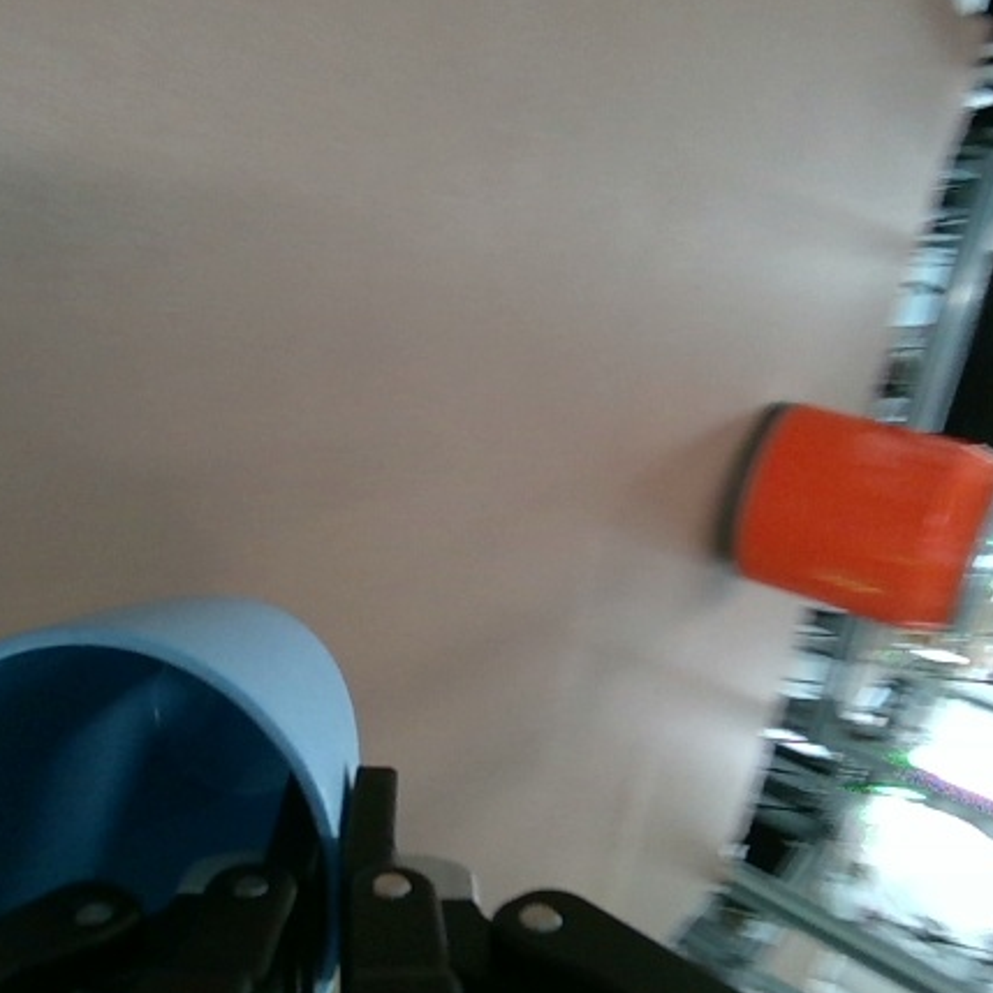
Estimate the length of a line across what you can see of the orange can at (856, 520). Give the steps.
Real span ≈ 16.0 cm
Endpoints: (829, 602), (888, 427)
Span in pixels = √((888 − 829)² + (602 − 427)²) = 185 px
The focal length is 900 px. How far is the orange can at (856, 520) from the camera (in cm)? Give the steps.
Depth = focal length × real span ÷ span in pixels = 900 × 16.0 ÷ 185 = 77.8 cm
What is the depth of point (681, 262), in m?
0.593
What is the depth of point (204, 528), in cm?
34.0
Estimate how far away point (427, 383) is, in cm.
41.9
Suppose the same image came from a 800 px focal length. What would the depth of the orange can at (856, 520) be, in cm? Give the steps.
Depth = focal length × real span ÷ span in pixels = 800 × 16.0 ÷ 185 = 69.2 cm
